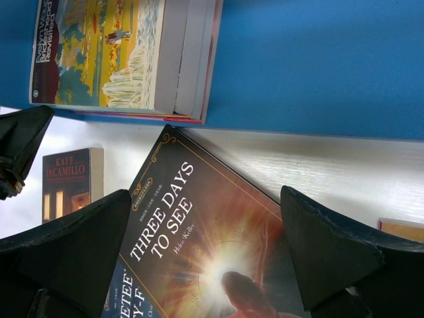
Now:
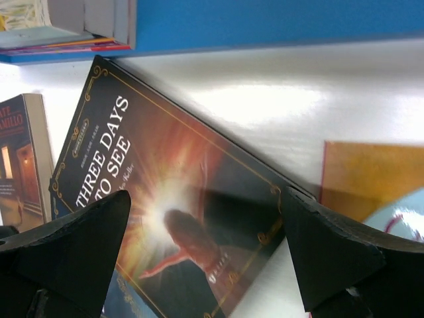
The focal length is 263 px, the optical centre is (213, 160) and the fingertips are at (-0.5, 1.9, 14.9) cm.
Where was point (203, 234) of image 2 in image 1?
[262, 299]
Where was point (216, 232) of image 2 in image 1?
[275, 299]
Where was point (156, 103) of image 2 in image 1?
[220, 172]
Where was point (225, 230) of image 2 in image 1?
[285, 298]
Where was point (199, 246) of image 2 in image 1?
[256, 310]
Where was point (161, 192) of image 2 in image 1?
[221, 254]
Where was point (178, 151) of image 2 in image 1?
[240, 217]
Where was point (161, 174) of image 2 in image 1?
[221, 237]
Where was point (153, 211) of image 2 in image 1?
[211, 270]
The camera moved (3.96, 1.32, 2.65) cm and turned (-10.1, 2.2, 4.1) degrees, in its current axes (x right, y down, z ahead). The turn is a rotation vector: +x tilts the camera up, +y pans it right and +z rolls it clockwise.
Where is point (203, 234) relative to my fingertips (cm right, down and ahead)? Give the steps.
In image 1: (262, 299)
Lens distortion: small
Without the rotation = (262, 299) rotated by (10.1, -2.2, -4.1) degrees = (256, 240)
Shift in x = 256 - 203 = 53 px
Pixels from centre = 256 - 213 = 43 px
Depth = (focal length · move right - pixels from centre · move ahead) / shift = (263 · 3.96 - 43 · 2.65) / 53 = (1041.48 - 113.95) / 53 = 927.53 / 53 = 17.5 cm
Right of the camera = (x - centre x) · depth / focal length = (203 - 213) · 17.5 / 263 = -0.7 cm
Down from the camera = (y - centre y) · depth / focal length = (234 - 160) · 17.5 / 263 = 4.9 cm
From the fingertips = (right, down, depth) - fingertips = (-0.7, 4.9, 17.5) - (-0.5, 1.9, 14.9) = (-0.2, 3.0, 2.6) cm
Would the fingertips close on that exact spot? no
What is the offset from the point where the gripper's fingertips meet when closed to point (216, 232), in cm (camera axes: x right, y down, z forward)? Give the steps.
In image 1: (275, 299)
Lens distortion: small
Without the rotation = (275, 299) rotated by (10.1, -2.2, -4.1) degrees = (268, 239)
Shift in x = 268 - 216 = 52 px
Pixels from centre = 268 - 213 = 55 px
Depth = (focal length · move right - pixels from centre · move ahead) / shift = (263 · 3.96 - 55 · 2.65) / 52 = (1041.48 - 145.75) / 52 = 895.73 / 52 = 17.2 cm
Right of the camera = (x - centre x) · depth / focal length = (216 - 213) · 17.2 / 263 = 0.2 cm
Down from the camera = (y - centre y) · depth / focal length = (232 - 160) · 17.2 / 263 = 4.7 cm
From the fingertips = (right, down, depth) - fingertips = (0.2, 4.7, 17.2) - (-0.5, 1.9, 14.9) = (0.7, 2.8, 2.3) cm
Would the fingertips close on that exact spot? no
